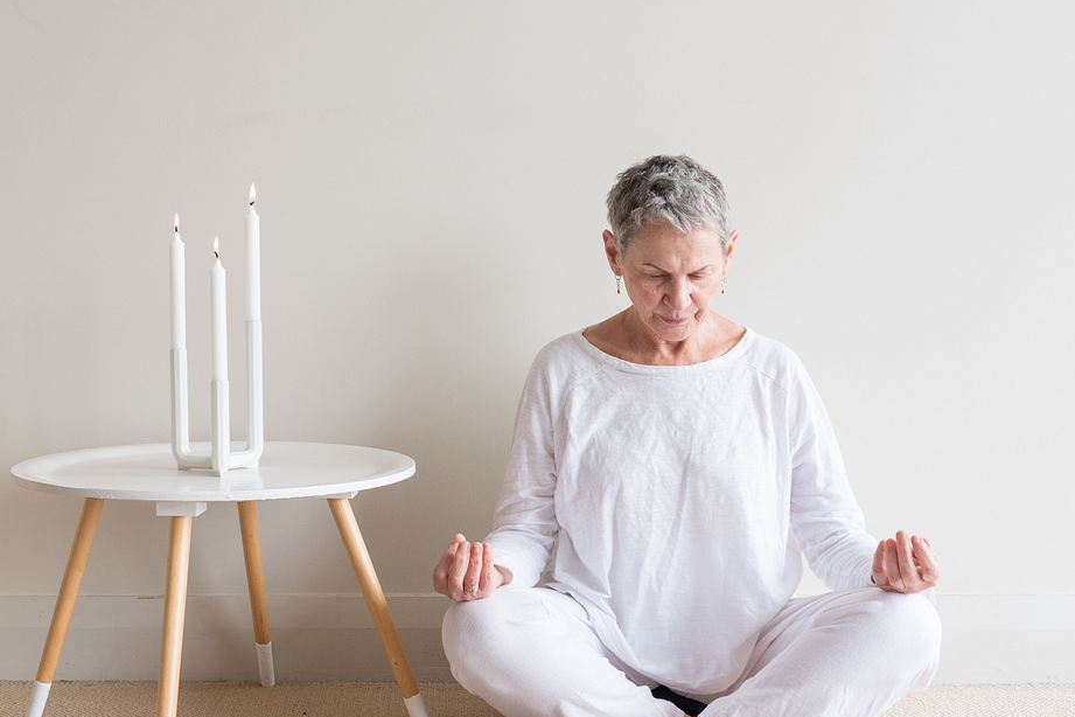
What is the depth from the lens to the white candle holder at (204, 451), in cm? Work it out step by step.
Opposite edges: (247, 322), (251, 468)
Actual span across the view ≈ 21.9 cm
Apparent span = sqrt((251 - 247)^2 + (468 - 322)^2) = 146 px
Focal length ≈ 930 px
Distance from the camera = focal length * actual span / apparent span = 930 * 21.9 / 146 = 139.5 cm
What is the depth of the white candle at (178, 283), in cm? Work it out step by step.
Opposite edges: (176, 216), (178, 349)
Actual span across the view ≈ 19.5 cm
Apparent span = sqrt((178 - 176)^2 + (349 - 216)^2) = 133 px
Distance from the camera = focal length * actual span / apparent span = 930 * 19.5 / 133 = 136.4 cm
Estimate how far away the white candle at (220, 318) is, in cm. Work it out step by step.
Opposite edges: (216, 236), (218, 380)
Actual span across the view ≈ 21.0 cm
Apparent span = sqrt((218 - 216)^2 + (380 - 236)^2) = 144 px
Distance from the camera = focal length * actual span / apparent span = 930 * 21.0 / 144 = 135.6 cm
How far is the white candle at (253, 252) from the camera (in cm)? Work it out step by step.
Opposite edges: (252, 186), (253, 321)
Actual span across the view ≈ 19.8 cm
Apparent span = sqrt((253 - 252)^2 + (321 - 186)^2) = 135 px
Distance from the camera = focal length * actual span / apparent span = 930 * 19.8 / 135 = 136.4 cm
